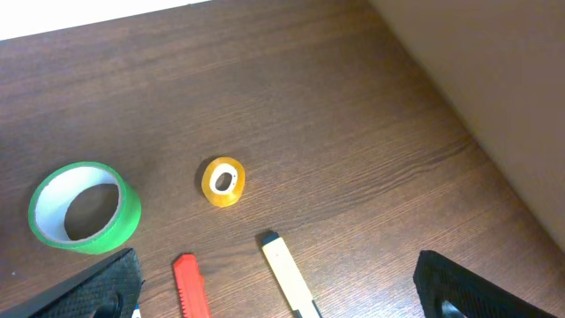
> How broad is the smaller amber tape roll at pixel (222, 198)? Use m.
0.05
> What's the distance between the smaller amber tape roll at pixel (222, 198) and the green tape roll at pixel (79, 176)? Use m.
0.16
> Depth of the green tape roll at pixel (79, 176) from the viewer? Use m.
0.31
